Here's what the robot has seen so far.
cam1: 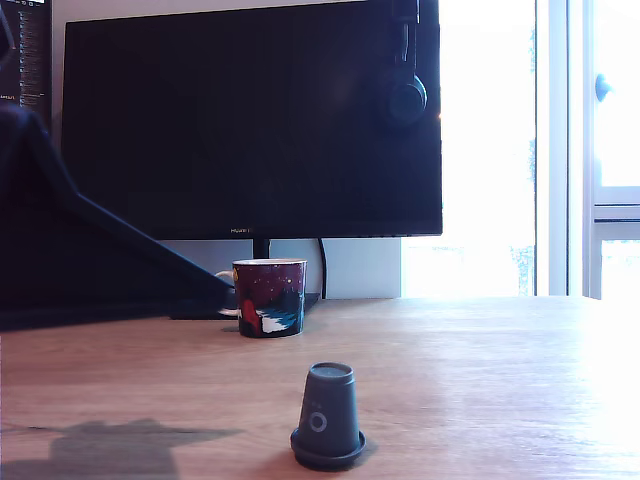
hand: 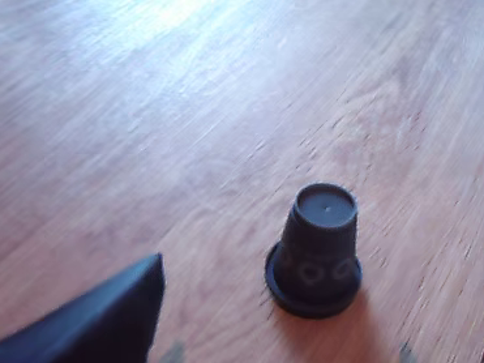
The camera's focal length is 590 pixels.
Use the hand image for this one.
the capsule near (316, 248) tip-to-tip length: 48 millimetres
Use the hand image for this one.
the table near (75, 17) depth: 371 millimetres
